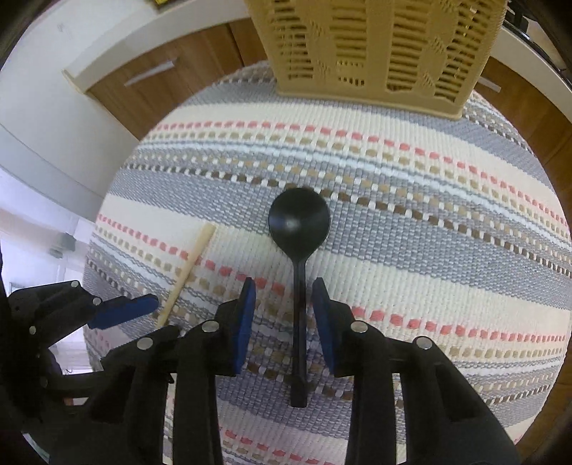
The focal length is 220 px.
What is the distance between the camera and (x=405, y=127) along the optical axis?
0.463 ft

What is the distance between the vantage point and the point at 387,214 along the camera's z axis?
0.417ft

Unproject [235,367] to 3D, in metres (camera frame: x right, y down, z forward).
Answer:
(-0.018, 0.048, 0.066)

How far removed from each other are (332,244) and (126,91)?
481 mm

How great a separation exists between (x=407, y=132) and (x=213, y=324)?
18.0 cm

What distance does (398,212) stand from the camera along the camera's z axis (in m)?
0.13

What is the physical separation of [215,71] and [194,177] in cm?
22.6

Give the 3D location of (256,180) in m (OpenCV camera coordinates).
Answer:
(-0.021, -0.037, 0.152)

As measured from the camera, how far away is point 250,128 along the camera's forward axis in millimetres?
169

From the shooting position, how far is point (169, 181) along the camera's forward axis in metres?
0.17

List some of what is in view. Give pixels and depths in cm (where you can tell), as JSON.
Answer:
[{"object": "striped woven cloth", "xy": [411, 272], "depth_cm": 11.4}, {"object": "tan slotted plastic utensil basket", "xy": [379, 50]}, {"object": "black plastic spoon", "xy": [299, 222], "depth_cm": 13.1}]

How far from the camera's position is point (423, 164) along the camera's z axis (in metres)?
0.13

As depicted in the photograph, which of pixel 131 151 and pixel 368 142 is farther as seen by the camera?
pixel 131 151

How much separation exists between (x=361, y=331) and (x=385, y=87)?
16.9 cm

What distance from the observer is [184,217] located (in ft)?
0.52

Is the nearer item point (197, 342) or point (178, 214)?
point (197, 342)

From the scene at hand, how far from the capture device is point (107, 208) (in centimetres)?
18.9

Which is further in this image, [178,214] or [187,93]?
[187,93]
